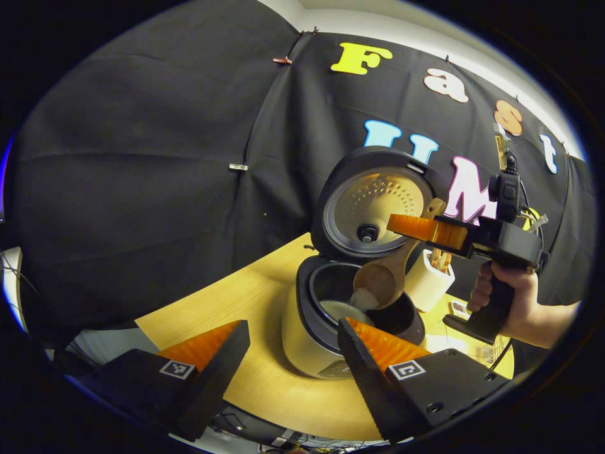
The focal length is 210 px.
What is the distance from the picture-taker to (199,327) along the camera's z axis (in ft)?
0.980

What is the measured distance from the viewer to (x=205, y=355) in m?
0.078

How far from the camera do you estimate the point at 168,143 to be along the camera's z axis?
20.28 inches

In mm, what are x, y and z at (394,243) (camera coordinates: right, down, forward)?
(189, 37, 384)

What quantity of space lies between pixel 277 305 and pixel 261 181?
67.7cm

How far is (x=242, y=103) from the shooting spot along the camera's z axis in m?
0.703

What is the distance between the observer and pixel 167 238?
67.5cm

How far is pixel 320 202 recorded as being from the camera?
0.331 m

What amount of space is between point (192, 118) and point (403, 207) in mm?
735

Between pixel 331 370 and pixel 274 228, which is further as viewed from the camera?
pixel 274 228

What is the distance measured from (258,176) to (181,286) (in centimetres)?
72.0

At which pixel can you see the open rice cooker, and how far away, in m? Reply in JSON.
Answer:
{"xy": [326, 321], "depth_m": 0.237}

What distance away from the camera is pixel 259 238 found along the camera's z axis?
3.328 ft

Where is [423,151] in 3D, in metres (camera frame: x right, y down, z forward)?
(0.512, -0.365, 0.683)

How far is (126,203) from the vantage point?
459mm

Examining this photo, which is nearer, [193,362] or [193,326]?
[193,362]

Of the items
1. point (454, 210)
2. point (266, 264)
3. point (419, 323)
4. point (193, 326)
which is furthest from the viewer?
point (454, 210)

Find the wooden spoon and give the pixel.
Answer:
(389, 271)

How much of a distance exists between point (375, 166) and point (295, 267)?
443mm
